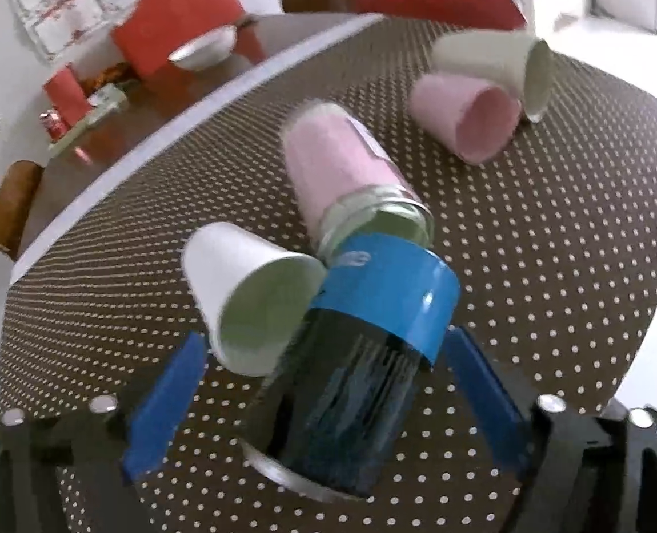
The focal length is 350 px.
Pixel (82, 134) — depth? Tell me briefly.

Pixel (82, 134) has a depth from the camera of 74.2 cm.

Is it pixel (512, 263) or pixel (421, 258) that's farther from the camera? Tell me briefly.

From the camera's viewpoint, the farther of pixel (512, 263) and pixel (421, 258) is pixel (512, 263).

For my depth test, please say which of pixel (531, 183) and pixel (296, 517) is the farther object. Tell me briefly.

Checking pixel (531, 183) against pixel (296, 517), the farther from the camera turns out to be pixel (531, 183).

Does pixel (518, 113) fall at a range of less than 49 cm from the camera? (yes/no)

yes

